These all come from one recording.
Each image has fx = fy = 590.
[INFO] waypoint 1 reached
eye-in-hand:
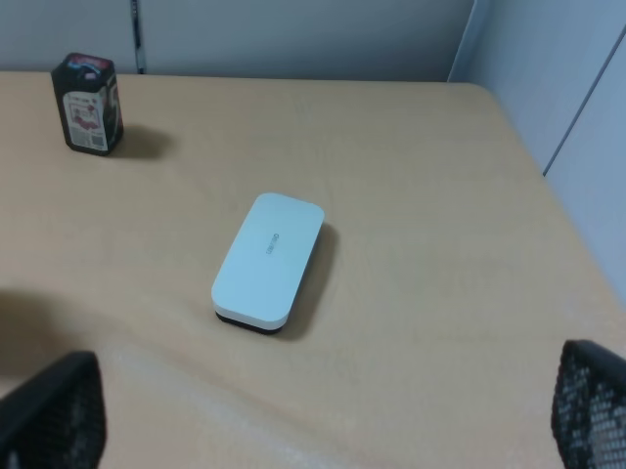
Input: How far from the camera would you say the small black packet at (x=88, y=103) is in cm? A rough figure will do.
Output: Depth: 51 cm.
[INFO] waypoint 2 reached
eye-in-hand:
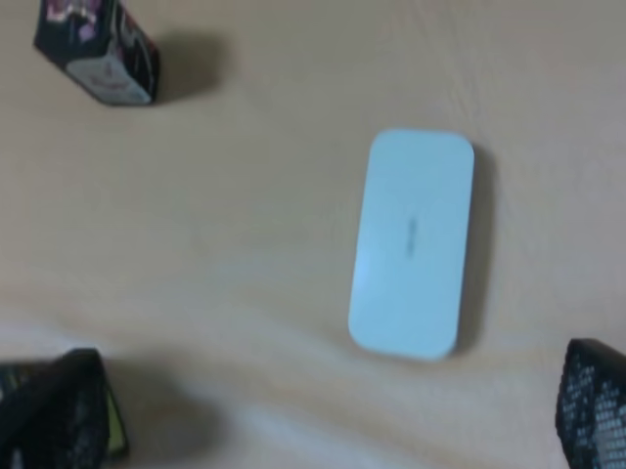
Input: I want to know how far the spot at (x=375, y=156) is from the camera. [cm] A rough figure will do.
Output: Looks like 36 cm.
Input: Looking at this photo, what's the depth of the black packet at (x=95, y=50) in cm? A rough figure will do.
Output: 35 cm from the camera.
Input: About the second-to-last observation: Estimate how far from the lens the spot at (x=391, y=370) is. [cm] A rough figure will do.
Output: I'd estimate 44 cm.
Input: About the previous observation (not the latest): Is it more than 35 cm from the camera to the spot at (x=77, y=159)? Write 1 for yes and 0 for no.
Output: 1
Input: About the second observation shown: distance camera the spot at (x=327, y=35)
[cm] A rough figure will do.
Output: Its depth is about 41 cm.
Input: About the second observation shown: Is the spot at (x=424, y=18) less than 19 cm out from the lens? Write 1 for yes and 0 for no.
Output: 0
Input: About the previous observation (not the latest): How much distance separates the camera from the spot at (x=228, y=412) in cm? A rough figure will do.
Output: Roughly 40 cm from the viewpoint.
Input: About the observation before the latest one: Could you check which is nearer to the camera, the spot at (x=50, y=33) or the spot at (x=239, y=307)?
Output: That would be the spot at (x=239, y=307).
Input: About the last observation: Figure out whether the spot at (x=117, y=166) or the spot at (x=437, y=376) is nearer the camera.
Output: The spot at (x=437, y=376) is nearer the lens.
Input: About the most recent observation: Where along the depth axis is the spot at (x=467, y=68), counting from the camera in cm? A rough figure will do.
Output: The spot at (x=467, y=68) sits about 39 cm away.
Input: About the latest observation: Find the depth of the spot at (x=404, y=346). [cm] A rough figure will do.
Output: Estimated at 34 cm.
